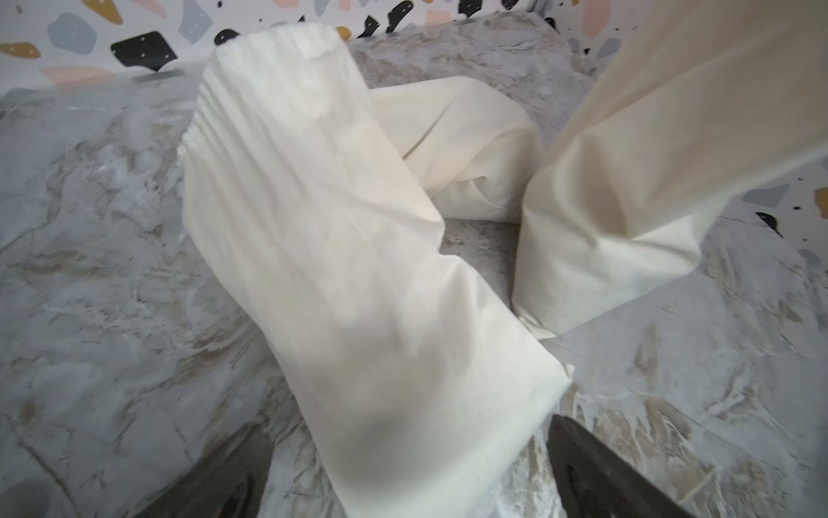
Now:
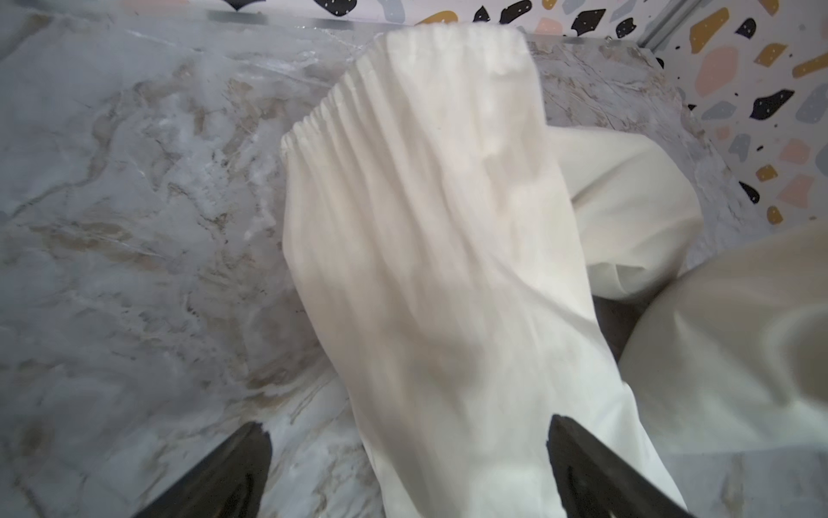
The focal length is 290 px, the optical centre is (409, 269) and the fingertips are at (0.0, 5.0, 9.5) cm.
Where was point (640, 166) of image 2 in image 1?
[463, 99]
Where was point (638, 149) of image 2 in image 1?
[460, 87]
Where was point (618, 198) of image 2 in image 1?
[452, 128]
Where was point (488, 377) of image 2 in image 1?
[334, 267]
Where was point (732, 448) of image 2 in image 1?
[601, 306]
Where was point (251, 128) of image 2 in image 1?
[175, 157]
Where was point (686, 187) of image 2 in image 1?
[512, 107]
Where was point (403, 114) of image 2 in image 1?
[239, 101]
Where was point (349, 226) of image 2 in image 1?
[231, 195]
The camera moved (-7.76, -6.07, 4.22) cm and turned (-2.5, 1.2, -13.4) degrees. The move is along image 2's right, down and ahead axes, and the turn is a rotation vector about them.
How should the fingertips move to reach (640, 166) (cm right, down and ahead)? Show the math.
Match in image 1: (463, 99)
Lens distortion: small
With the camera's turn undone = (463, 99) rotated by (2.5, -1.2, 13.4) degrees = (498, 100)
Parallax in x = 498 - 640 = -142 px
Pixels from centre = 498 - 409 = 89 px
Depth = (focal length · move right - pixels from centre · move ahead) / parallax = (290 · (-7.76) - 89 · 4.22) / (-142) = (-2250.4 - 375.58) / (-142) = -2625.98 / (-142) = 18.5 cm
Right of the camera ≈ 14.7 cm
Down from the camera ≈ -6.2 cm
Offset = (right, down, depth) - fingertips = (14.7, -6.2, 18.5) - (0.0, 5.0, 9.5) = (14.7, -11.2, 9.0) cm
Between the fingers? no
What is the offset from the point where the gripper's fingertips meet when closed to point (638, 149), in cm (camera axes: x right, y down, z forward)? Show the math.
Match in image 1: (460, 87)
Lens distortion: small
With the camera's turn undone = (460, 87) rotated by (2.5, -1.2, 13.4) degrees = (498, 87)
Parallax in x = 498 - 638 = -140 px
Pixels from centre = 498 - 409 = 89 px
Depth = (focal length · move right - pixels from centre · move ahead) / parallax = (290 · (-7.76) - 89 · 4.22) / (-140) = (-2250.4 - 375.58) / (-140) = -2625.98 / (-140) = 18.8 cm
Right of the camera ≈ 14.9 cm
Down from the camera ≈ -7.3 cm
Offset = (right, down, depth) - fingertips = (14.9, -7.3, 18.8) - (0.0, 5.0, 9.5) = (14.9, -12.3, 9.3) cm
Between the fingers? no
